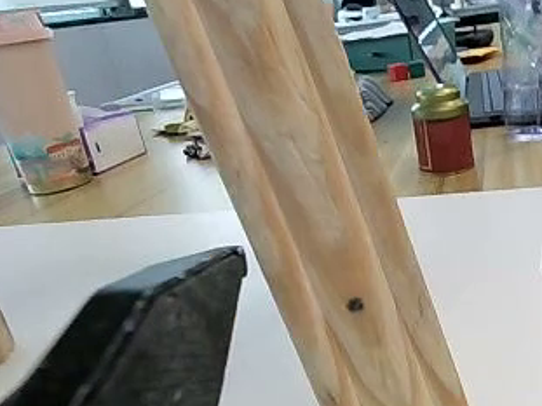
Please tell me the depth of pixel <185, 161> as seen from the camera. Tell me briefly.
Roughly 0.710 m.
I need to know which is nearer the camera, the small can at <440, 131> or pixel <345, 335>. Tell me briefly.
Should be pixel <345, 335>.
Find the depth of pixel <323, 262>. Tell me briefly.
0.123 m, roughly.
